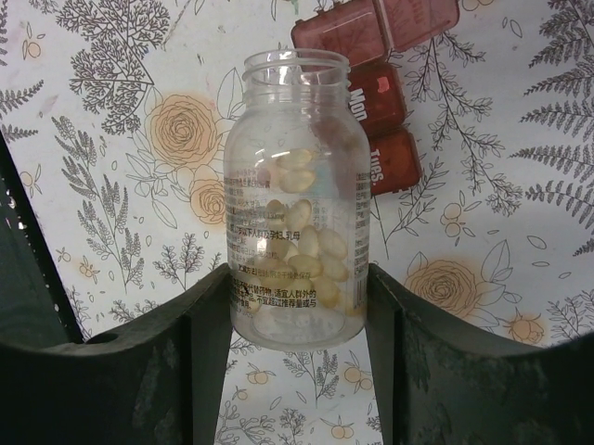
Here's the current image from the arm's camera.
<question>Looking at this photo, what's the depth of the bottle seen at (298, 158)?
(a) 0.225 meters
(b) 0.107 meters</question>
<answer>b</answer>
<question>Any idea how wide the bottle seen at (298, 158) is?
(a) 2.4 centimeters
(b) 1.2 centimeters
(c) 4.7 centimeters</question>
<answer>c</answer>
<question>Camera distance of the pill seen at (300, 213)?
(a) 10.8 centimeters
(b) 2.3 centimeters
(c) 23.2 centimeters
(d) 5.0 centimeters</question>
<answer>a</answer>
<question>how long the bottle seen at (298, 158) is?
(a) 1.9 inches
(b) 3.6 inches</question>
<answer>b</answer>
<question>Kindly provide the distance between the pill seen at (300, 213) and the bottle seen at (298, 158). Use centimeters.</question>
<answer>1.6 centimeters</answer>
